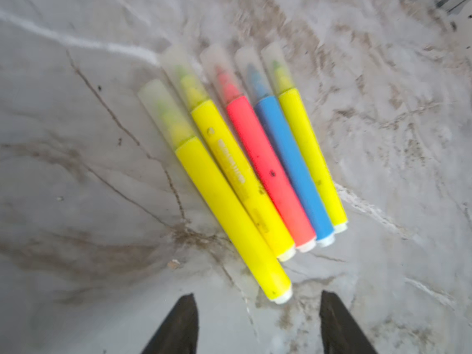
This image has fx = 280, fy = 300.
**Question:** What do the fingertips have to move, sideways, up/down and forward/back, to reach the pens near x=267, y=162 (inches)? Count left and down and forward as positive.
**Answer:** (-0.2, -0.3, 3.3)

